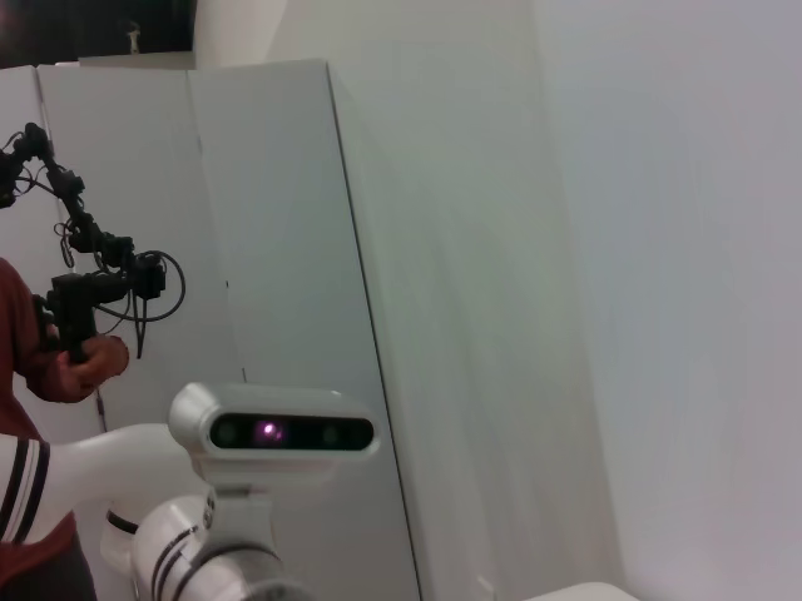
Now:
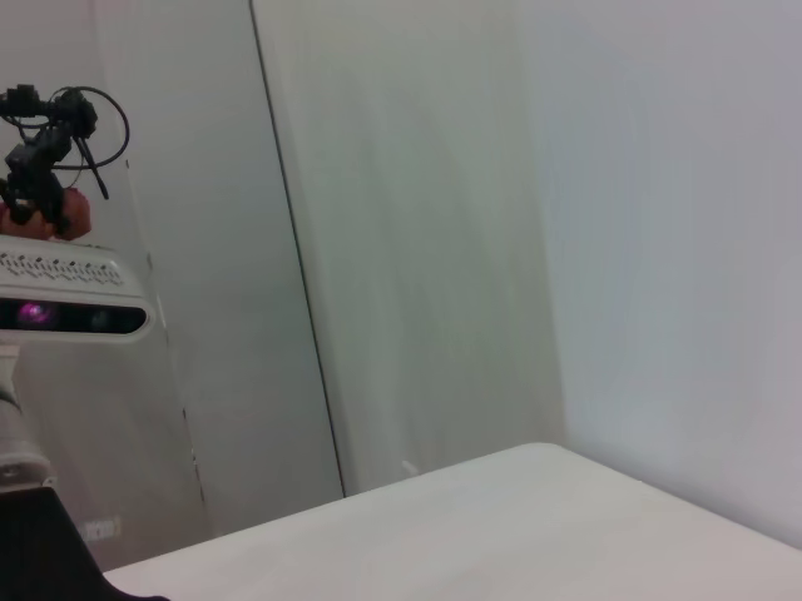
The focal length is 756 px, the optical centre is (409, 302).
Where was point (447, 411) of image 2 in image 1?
[520, 534]
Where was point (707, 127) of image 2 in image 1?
[724, 321]
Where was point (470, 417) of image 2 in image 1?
[541, 542]
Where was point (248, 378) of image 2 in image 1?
[331, 488]
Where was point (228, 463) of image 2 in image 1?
[311, 572]
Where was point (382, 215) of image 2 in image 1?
[457, 342]
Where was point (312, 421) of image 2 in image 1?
[391, 532]
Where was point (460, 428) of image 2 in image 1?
[532, 552]
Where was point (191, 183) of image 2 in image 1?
[284, 305]
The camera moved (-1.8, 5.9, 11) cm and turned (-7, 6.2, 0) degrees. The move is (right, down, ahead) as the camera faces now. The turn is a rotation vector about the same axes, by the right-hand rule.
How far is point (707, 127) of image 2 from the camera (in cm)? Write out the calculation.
In image 1: (724, 321)
Lens distortion: small
Without the rotation = (724, 321) rotated by (7, -6.2, 0) degrees = (633, 229)
Shift in y = 229 - 127 = 102 px
Pixels from centre = 229 - 302 = -73 px
Depth = (focal length · move down - pixels from centre · move ahead) / shift = (756 · 5.9 - (-73) · 11) / 102 = (4460.4 - (-803)) / 102 = 5263.4 / 102 = 51.6 cm
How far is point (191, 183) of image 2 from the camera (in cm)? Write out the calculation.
In image 1: (284, 305)
Lens distortion: small
Without the rotation = (284, 305) rotated by (7, -6.2, 0) degrees = (197, 211)
Shift in y = 211 - 183 = 28 px
Pixels from centre = 211 - 302 = -91 px
Depth = (focal length · move down - pixels from centre · move ahead) / shift = (756 · 5.9 - (-91) · 11) / 28 = (4460.4 - (-1001)) / 28 = 5461.4 / 28 = 195.0 cm
